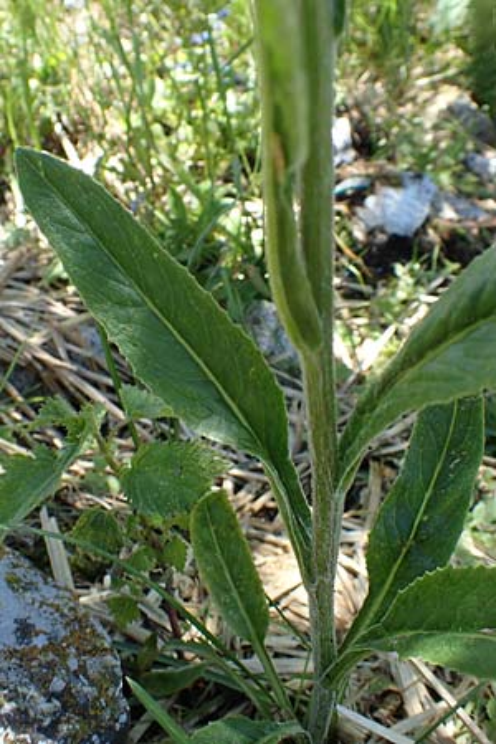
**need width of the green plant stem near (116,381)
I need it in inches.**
0.1 in

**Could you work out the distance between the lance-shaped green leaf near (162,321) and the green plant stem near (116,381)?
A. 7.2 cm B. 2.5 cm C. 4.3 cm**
A. 7.2 cm

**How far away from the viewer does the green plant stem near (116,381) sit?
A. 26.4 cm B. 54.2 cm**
B. 54.2 cm

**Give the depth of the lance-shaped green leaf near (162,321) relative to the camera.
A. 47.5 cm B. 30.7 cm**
A. 47.5 cm

